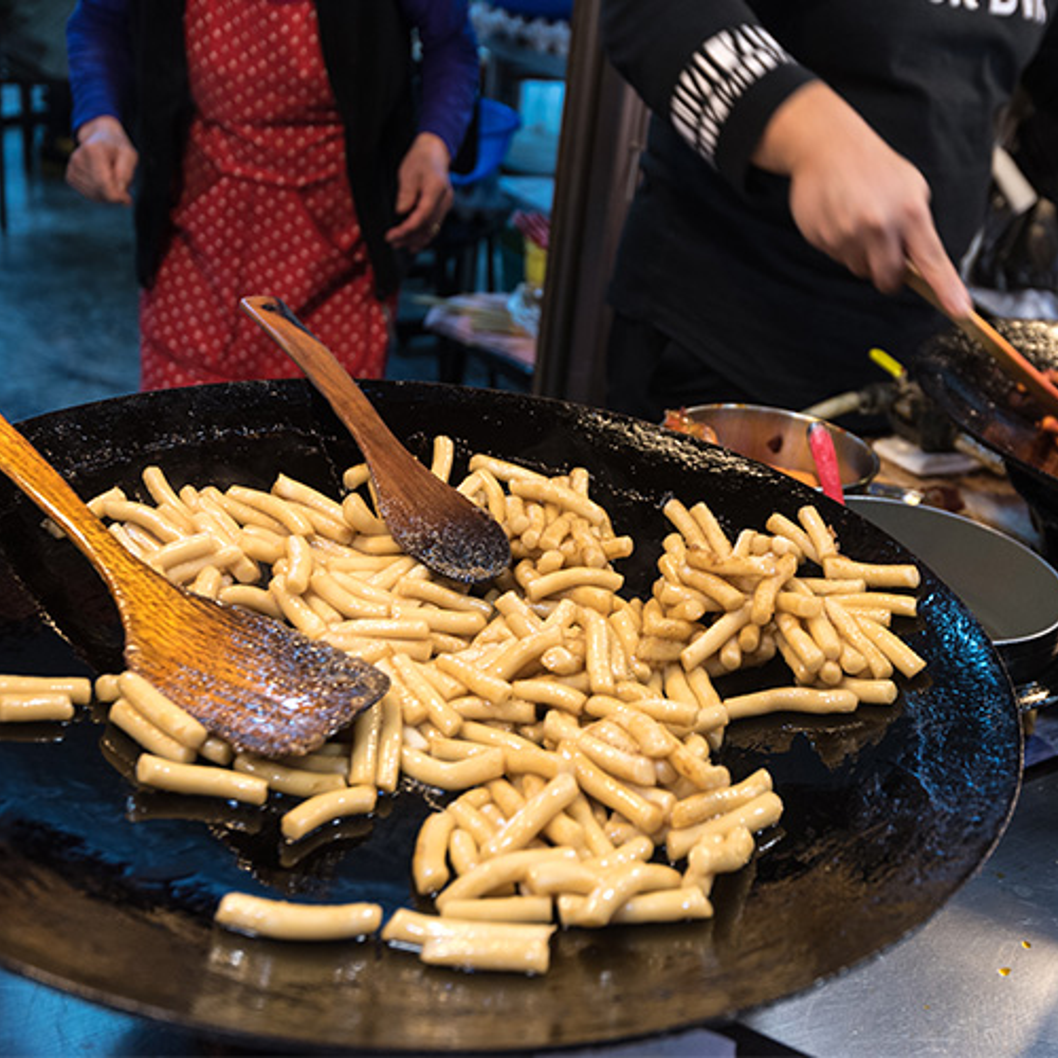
measured depth of the stainless steel bowl near (786, 441)	5.4 feet
the stainless steel bowl near (786, 441) maximum length	0.6 feet
